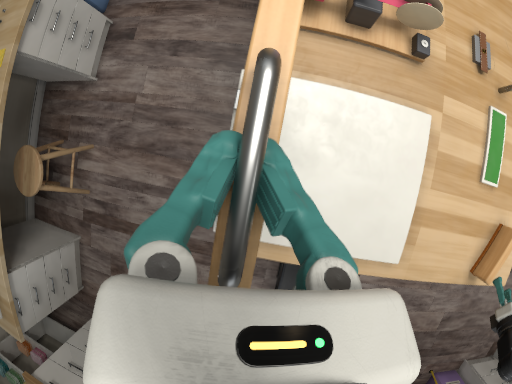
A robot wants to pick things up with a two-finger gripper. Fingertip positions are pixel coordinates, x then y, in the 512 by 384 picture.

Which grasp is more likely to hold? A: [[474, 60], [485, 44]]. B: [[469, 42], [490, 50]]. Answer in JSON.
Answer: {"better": "B", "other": "too_narrow"}

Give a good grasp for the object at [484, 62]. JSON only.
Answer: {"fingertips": [[468, 46], [491, 56]]}

